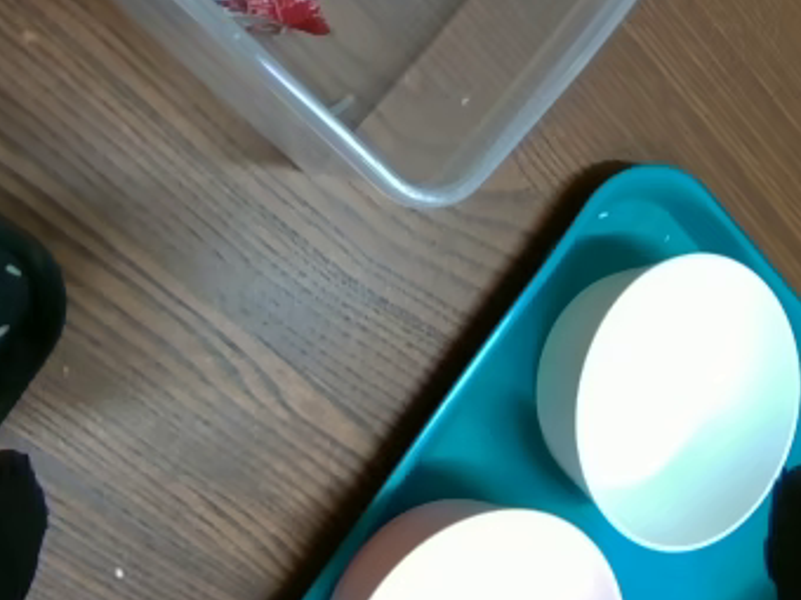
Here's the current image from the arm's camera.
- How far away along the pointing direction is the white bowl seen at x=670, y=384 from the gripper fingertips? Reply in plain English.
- The forward distance from the fingertips along the gripper's axis to the white bowl seen at x=670, y=384 is 20.6 cm.
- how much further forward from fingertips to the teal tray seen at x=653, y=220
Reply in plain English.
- The approach-axis offset between the TCP and the teal tray is 24.6 cm.
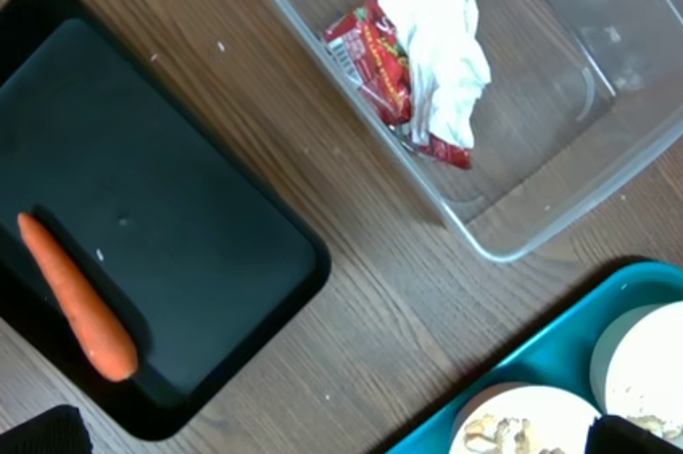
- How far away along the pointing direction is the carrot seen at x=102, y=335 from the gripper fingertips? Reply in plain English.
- The forward distance from the fingertips along the gripper's axis to the carrot is 22.9 cm.
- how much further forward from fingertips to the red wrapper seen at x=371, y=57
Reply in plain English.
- The approach-axis offset between the TCP and the red wrapper seen at x=371, y=57 is 30.3 cm.
